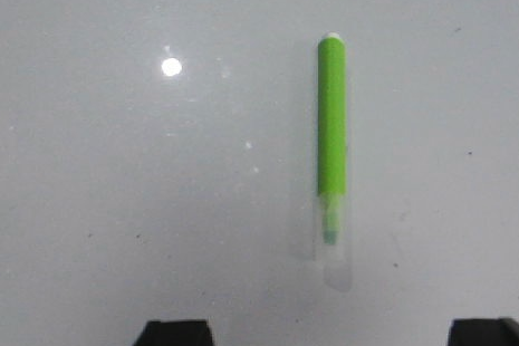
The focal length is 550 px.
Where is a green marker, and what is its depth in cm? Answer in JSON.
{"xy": [333, 53], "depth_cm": 32.0}
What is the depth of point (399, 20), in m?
0.340
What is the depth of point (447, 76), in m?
0.330
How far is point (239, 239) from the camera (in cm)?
30.1
